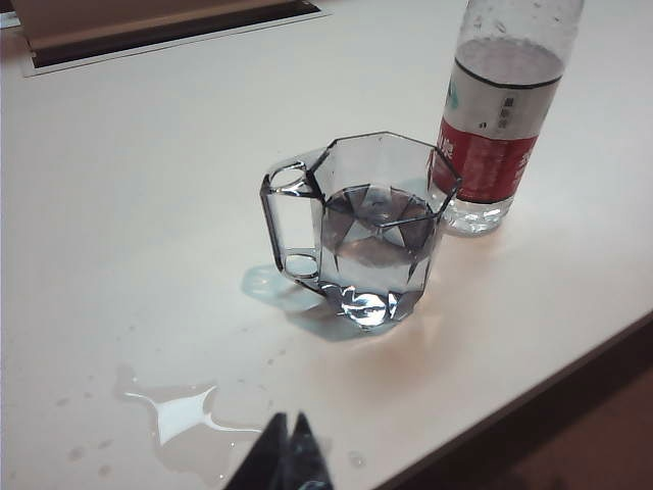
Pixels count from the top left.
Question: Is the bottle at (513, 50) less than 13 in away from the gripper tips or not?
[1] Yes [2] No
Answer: 1

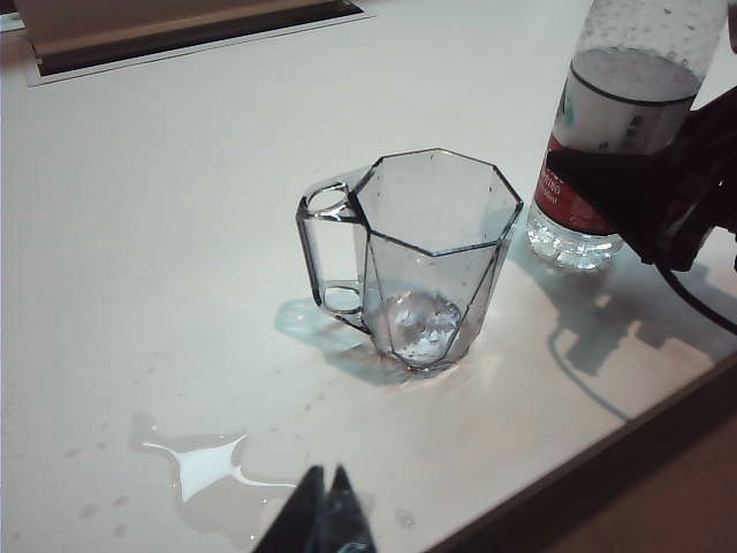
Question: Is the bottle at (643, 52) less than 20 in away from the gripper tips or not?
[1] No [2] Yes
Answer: 2

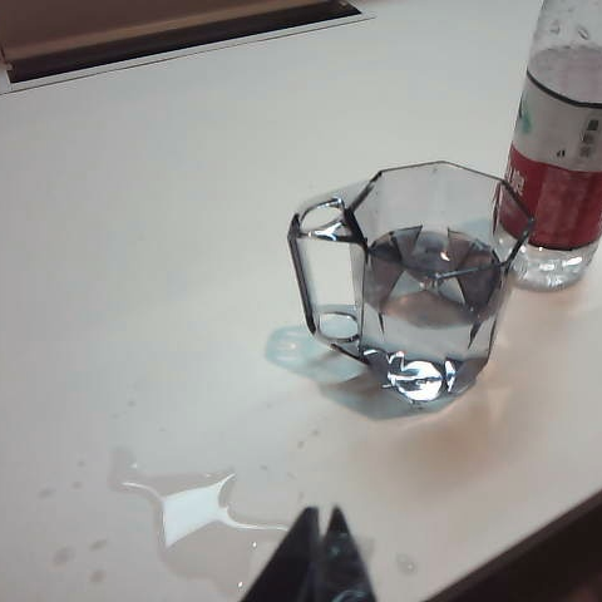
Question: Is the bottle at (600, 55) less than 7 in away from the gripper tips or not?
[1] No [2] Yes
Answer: 1

